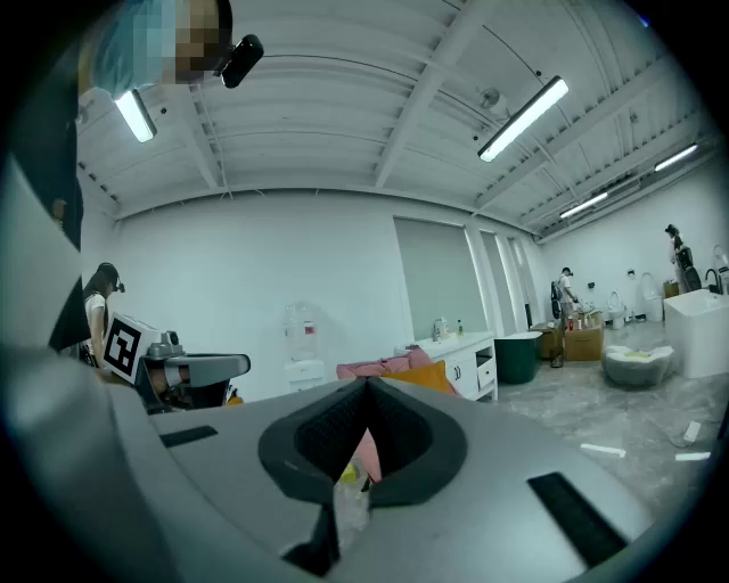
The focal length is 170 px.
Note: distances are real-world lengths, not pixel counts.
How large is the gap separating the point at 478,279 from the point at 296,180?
120.78 inches

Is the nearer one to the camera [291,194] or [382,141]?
[382,141]

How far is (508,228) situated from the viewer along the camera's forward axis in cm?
321.1

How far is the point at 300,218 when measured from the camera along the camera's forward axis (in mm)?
1782

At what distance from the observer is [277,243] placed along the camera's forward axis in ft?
5.42

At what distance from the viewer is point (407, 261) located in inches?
88.23

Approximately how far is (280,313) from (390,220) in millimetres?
1718

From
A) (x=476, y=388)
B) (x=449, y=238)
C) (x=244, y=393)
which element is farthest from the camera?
(x=449, y=238)

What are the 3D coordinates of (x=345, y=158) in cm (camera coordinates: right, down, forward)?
(-23.3, -153.2, 166.1)

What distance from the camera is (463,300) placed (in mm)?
2426

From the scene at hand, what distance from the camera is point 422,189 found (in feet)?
7.23

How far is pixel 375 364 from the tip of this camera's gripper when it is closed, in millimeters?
1062

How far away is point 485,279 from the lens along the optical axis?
8.346 feet

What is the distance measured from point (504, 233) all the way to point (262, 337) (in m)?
4.65

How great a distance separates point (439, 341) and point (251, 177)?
2.91 meters

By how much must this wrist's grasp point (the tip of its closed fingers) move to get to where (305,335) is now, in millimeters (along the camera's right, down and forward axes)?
(-461, 276, 1169)

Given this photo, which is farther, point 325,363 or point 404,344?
point 404,344

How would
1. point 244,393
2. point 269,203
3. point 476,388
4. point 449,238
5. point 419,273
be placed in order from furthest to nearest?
point 449,238 > point 419,273 > point 269,203 > point 476,388 > point 244,393

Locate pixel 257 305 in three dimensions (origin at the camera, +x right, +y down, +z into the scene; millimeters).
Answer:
(-1029, 120, 1478)

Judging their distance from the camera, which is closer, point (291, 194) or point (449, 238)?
point (291, 194)

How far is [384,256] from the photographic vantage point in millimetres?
1987

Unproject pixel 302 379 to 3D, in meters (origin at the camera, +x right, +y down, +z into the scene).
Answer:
(-0.467, 0.636, 1.142)

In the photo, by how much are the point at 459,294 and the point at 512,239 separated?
2603 millimetres

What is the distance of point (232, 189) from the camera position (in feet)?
4.89

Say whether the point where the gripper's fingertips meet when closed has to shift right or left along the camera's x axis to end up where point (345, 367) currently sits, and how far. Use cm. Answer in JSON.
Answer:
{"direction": "left", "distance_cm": 11.9}

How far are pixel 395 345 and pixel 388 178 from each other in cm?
211.4

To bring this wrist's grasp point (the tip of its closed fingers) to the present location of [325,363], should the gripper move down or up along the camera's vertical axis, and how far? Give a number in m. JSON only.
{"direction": "down", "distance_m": 0.622}
